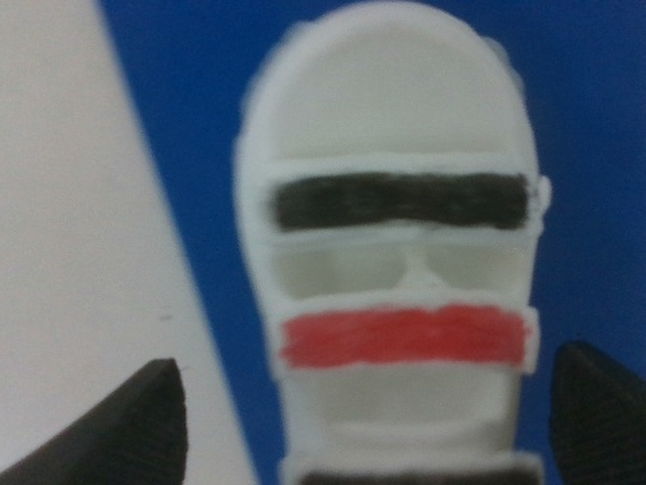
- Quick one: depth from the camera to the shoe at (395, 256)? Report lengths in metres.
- 0.100 metres
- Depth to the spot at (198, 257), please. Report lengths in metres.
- 0.133 metres
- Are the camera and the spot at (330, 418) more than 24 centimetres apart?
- No
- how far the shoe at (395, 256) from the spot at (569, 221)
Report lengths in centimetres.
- 5.4 centimetres
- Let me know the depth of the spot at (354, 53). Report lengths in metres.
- 0.103 metres
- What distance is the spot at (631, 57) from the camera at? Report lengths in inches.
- 4.7 inches
